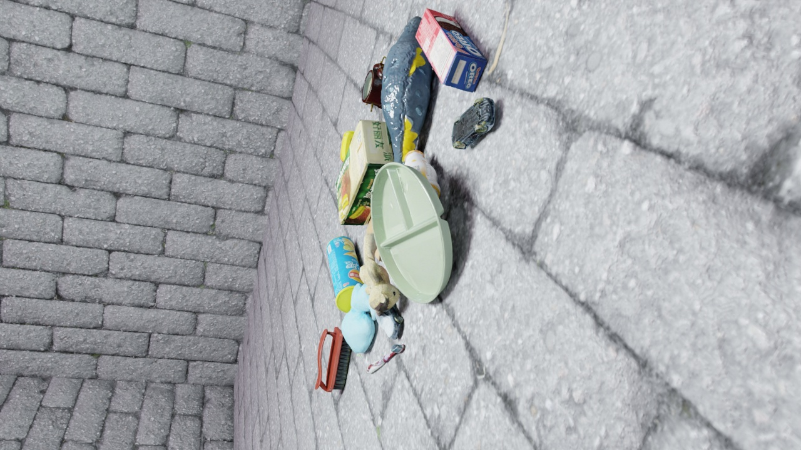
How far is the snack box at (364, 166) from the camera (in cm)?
121.3
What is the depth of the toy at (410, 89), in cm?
107.3
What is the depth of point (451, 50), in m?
0.905
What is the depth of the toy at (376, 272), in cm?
105.0
